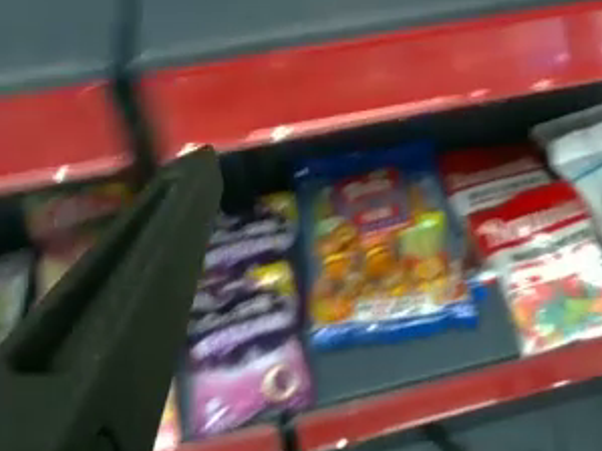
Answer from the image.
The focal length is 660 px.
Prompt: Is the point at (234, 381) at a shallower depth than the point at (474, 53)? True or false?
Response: False.

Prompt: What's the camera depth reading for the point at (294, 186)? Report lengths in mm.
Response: 780

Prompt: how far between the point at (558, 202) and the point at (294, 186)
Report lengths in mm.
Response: 299

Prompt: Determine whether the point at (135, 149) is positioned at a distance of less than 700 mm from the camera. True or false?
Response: True.

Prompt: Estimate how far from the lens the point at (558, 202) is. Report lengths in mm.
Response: 686

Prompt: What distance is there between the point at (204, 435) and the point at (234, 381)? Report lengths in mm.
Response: 55

